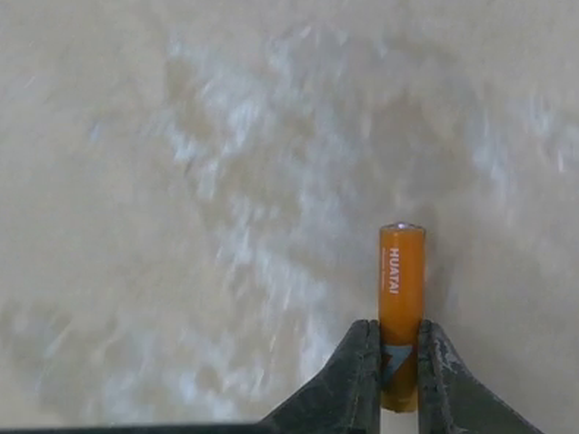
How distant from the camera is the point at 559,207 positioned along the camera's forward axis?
6.03 inches

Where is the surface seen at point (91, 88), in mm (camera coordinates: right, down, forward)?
(-48, -32, 171)

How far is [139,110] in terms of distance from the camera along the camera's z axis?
17.0 cm

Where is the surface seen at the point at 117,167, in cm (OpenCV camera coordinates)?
(-4.3, -1.2, 17.4)

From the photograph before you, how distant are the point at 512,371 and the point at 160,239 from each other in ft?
0.33

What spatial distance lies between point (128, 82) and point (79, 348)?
0.07 metres

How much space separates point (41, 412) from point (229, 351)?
0.186ft

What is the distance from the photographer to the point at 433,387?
9.9cm

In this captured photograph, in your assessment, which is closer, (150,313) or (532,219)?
(532,219)

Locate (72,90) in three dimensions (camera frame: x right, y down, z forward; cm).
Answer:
(-5.3, -3.2, 17.2)

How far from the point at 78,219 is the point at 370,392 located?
0.11m

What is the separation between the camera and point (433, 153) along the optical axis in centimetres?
15.7

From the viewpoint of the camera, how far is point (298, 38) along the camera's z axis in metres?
0.16

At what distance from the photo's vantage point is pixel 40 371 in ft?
0.62

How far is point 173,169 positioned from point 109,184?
1.7 centimetres

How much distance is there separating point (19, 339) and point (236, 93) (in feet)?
0.30

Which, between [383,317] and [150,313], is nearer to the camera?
[383,317]

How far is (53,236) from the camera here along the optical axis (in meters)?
0.18

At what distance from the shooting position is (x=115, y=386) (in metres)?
0.18

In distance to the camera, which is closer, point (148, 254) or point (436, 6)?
point (436, 6)

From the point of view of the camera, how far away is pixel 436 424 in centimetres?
8.4
